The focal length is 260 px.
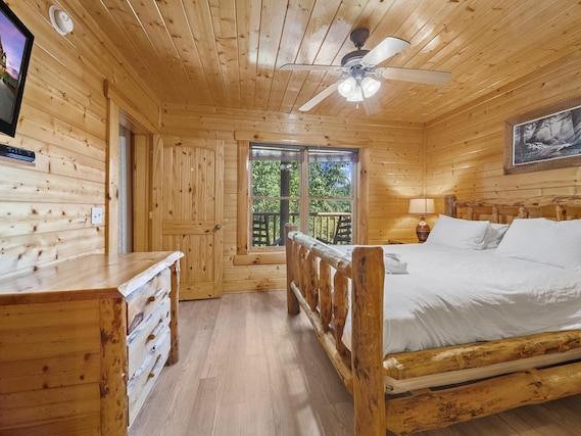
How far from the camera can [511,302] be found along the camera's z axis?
1343mm

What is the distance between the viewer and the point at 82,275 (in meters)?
1.21

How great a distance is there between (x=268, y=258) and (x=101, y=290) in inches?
108

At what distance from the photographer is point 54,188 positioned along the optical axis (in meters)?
1.54

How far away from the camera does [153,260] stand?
5.12 ft

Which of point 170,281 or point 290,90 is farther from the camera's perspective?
point 290,90

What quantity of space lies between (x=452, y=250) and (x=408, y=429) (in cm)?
187

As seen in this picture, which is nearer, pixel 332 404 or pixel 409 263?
pixel 332 404

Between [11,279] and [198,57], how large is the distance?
2.20 meters

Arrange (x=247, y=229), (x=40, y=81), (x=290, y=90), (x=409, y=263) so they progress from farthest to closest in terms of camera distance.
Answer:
(x=247, y=229)
(x=290, y=90)
(x=409, y=263)
(x=40, y=81)

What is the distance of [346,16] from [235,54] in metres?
1.05

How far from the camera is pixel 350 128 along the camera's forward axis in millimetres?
3917

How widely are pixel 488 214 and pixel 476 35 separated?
6.63 feet

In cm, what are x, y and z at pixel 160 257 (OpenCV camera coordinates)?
(-84, 26, 167)

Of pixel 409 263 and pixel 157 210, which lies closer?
pixel 409 263

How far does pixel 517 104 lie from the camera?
2747mm

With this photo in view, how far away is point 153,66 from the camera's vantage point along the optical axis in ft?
8.44

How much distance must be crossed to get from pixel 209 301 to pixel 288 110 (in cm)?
280

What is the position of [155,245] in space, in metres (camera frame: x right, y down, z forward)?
(-1.66, 0.34, 3.20)

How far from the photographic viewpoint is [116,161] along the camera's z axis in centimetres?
224

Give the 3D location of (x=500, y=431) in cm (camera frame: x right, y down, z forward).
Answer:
(110, 111, 131)

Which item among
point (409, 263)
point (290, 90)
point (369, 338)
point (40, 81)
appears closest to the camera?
point (369, 338)

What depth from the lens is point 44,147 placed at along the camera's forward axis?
1.46 metres
